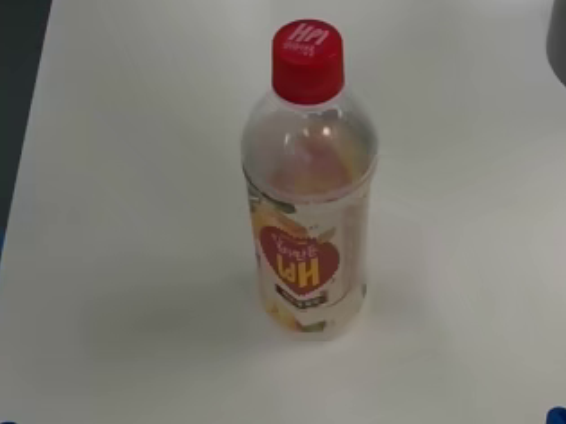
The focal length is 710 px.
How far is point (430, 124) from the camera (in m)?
0.550
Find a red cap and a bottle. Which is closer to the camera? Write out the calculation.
Red cap: pixel (304, 60), depth: about 28.7 cm
Bottle: pixel (308, 160), depth: about 31.9 cm
Comparison: 28.7 < 31.9
Answer: red cap
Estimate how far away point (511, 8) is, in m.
0.630
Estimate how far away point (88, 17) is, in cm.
63.8
